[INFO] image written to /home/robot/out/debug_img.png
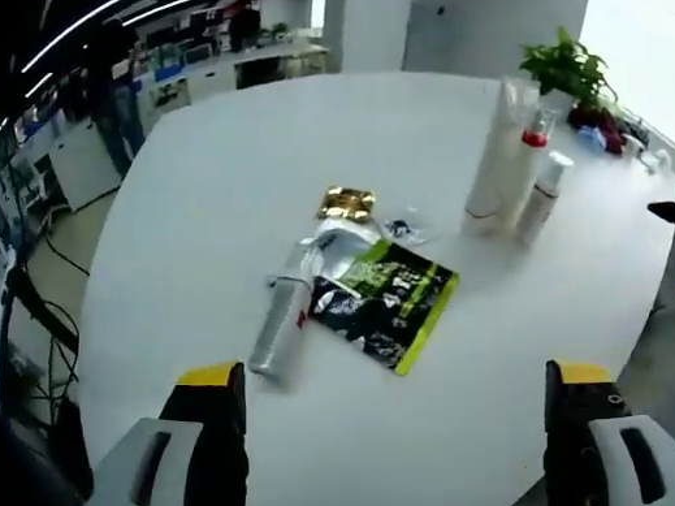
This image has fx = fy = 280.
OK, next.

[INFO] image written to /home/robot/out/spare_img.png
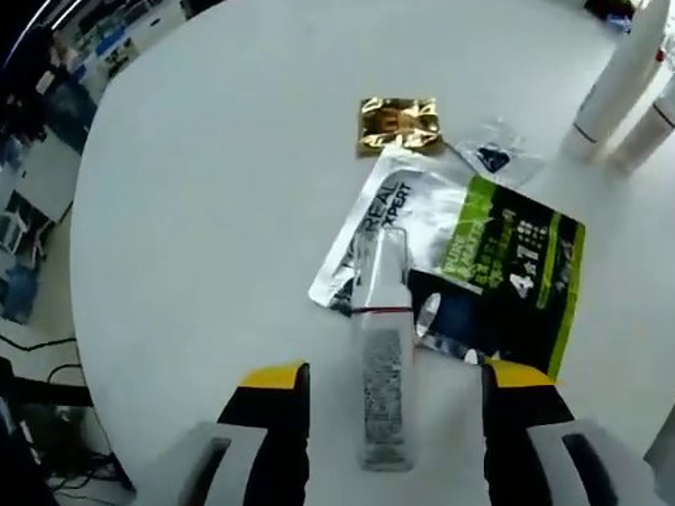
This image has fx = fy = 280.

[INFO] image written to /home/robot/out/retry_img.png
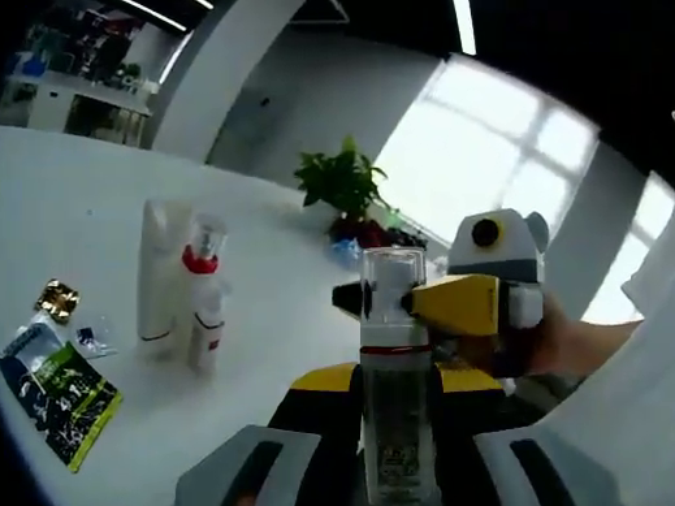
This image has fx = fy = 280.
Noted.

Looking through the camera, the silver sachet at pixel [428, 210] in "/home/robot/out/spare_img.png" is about 16.4 centimeters away.
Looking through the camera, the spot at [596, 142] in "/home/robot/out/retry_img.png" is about 142.8 centimeters away.
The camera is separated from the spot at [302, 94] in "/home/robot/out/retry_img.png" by 264.0 centimeters.
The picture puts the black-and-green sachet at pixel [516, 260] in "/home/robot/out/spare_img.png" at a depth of 14.1 centimeters.
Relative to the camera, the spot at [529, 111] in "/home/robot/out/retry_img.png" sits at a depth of 172.6 centimeters.
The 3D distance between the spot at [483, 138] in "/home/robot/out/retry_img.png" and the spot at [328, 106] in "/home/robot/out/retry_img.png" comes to 154.5 centimeters.
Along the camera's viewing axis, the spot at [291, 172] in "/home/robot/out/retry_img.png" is 271.1 centimeters out.
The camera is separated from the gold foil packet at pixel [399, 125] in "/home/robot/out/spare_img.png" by 19.2 centimeters.
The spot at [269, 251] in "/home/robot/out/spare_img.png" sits 17.5 centimeters from the camera.
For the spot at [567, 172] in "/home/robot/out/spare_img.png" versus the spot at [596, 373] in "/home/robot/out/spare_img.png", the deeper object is the spot at [567, 172] in "/home/robot/out/spare_img.png".
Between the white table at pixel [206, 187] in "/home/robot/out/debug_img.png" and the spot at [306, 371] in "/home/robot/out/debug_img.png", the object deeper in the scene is the white table at pixel [206, 187] in "/home/robot/out/debug_img.png".
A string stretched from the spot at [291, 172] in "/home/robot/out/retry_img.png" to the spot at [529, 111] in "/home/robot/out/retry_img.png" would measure 235.9 centimeters.
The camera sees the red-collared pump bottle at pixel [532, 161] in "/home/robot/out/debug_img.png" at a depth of 22.7 centimeters.
